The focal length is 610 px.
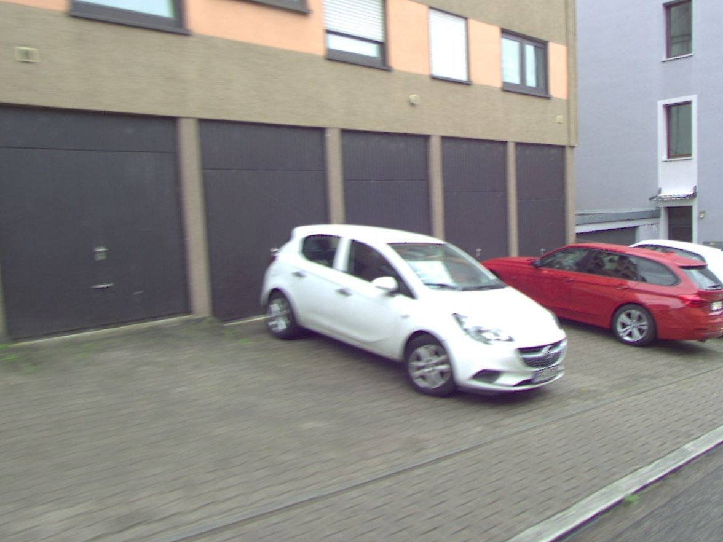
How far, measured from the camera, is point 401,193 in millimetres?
11136

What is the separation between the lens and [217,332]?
7842 mm

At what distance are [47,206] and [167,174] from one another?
150 cm

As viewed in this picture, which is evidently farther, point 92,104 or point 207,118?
point 207,118

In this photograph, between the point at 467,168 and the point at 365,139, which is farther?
the point at 467,168

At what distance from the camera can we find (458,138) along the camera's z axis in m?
12.1

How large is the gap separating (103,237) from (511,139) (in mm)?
8743

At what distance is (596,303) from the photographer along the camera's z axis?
9662 millimetres

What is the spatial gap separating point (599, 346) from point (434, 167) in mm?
4613

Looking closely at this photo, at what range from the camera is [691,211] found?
19.8 m

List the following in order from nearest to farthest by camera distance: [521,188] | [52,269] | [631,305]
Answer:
[52,269]
[631,305]
[521,188]

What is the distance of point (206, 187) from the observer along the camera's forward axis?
8661 millimetres

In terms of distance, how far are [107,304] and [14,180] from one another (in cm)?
171

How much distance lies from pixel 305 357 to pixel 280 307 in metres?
1.09

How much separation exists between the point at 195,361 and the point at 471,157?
7.67 metres

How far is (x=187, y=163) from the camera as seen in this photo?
8422mm

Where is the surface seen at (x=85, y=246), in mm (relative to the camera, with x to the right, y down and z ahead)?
(-3326, -295, 7662)

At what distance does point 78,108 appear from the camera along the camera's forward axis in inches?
296

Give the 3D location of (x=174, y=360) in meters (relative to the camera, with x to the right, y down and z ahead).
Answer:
(-1.98, 0.92, 6.68)

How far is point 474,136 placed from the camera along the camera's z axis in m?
12.3

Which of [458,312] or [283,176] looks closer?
[458,312]

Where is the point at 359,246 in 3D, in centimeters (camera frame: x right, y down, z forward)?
(-1, -29, 733)

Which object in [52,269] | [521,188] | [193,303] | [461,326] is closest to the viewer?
[461,326]
